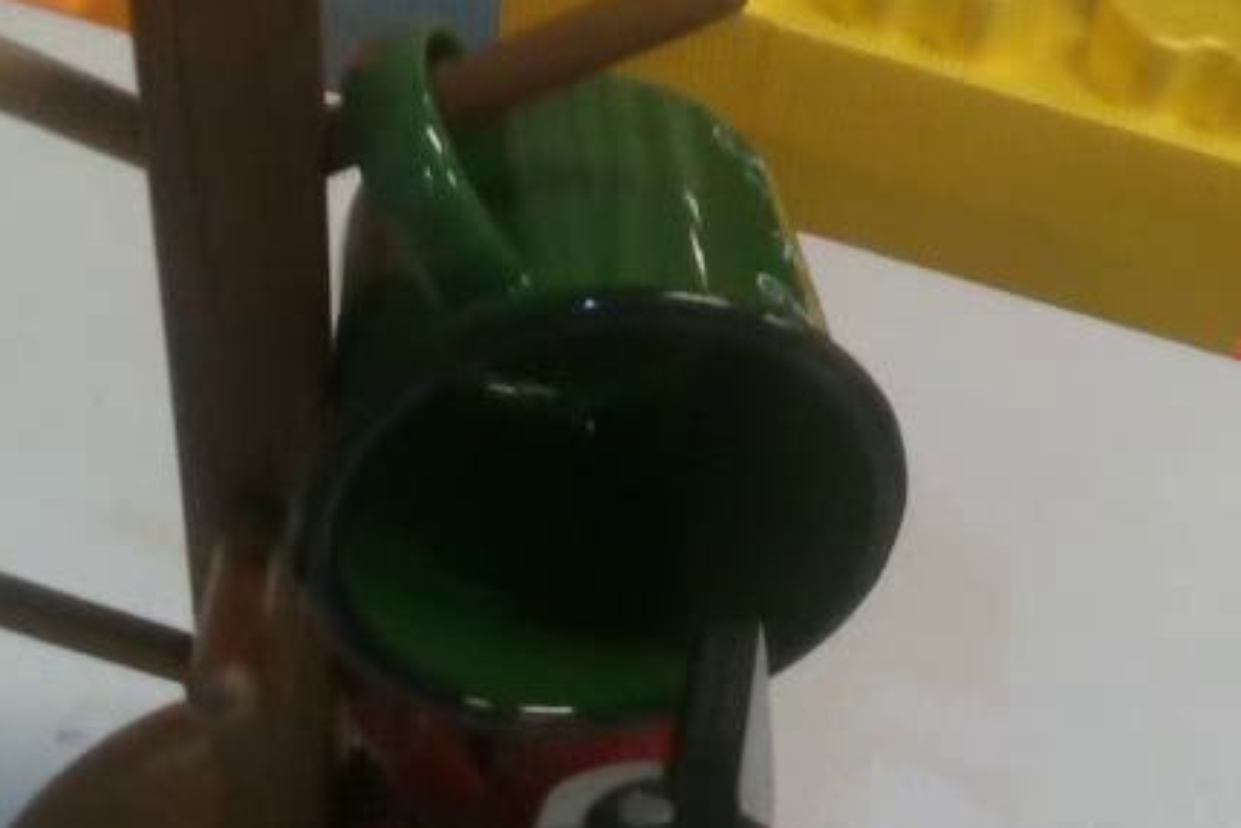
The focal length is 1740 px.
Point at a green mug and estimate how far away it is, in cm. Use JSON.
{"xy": [610, 445], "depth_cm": 33.3}
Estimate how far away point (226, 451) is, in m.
0.27
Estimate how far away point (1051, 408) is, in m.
0.61
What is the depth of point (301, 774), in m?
0.34
